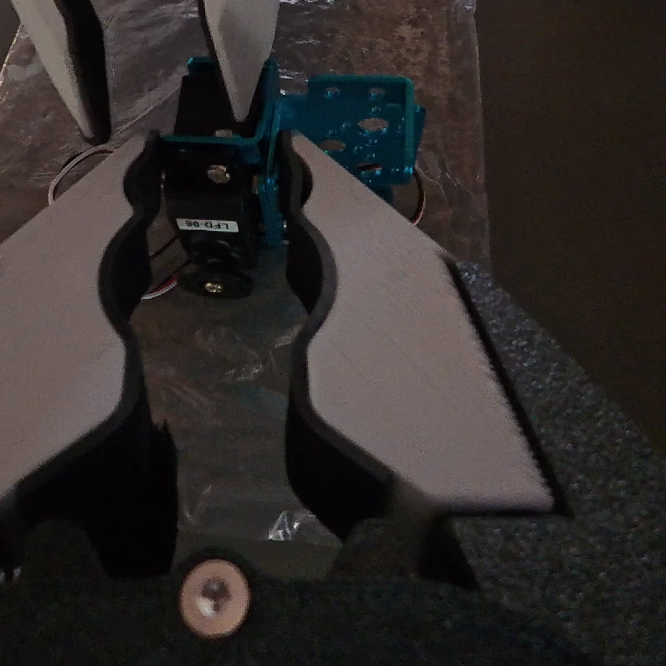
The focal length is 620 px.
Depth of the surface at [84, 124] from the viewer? 5.2 in
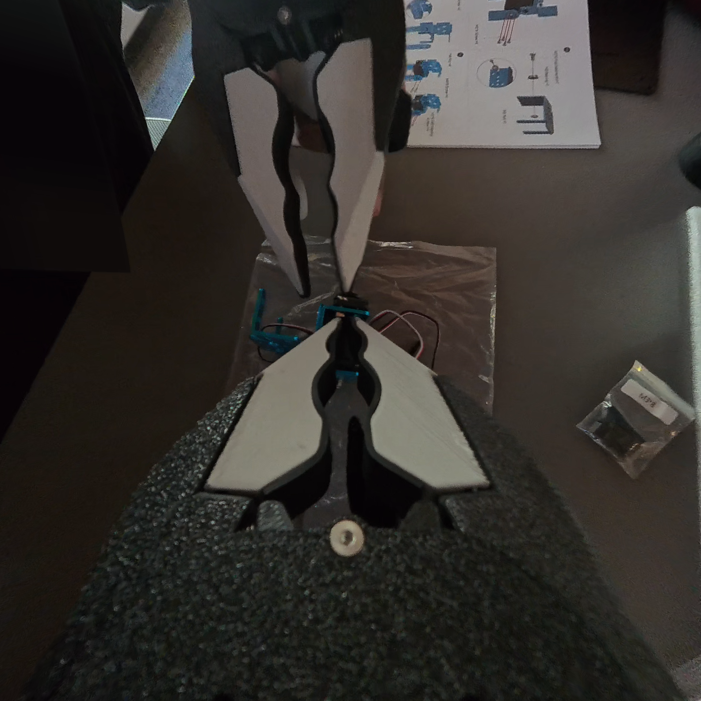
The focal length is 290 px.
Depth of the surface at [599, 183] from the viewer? 8.8 in
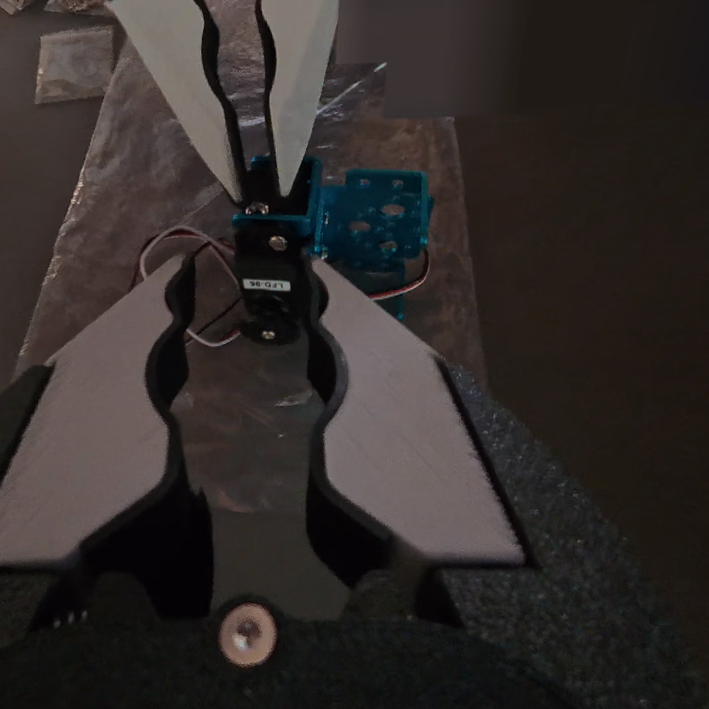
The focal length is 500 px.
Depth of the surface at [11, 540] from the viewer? 2.3 in
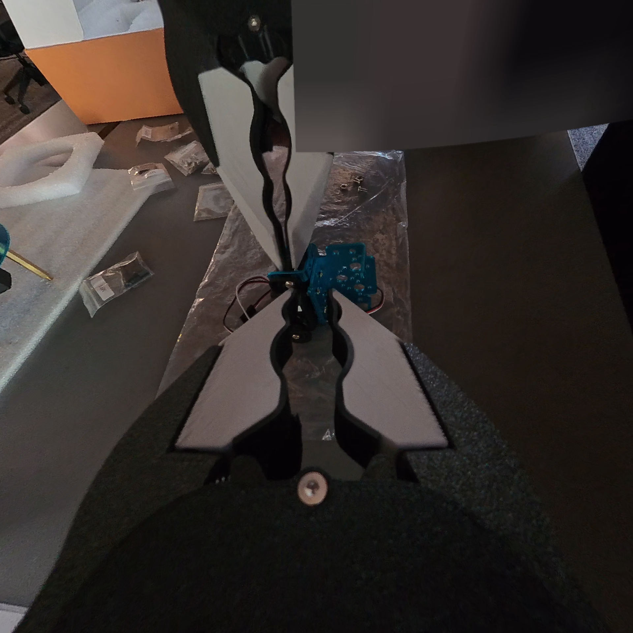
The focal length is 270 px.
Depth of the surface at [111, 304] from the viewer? 9.1 in
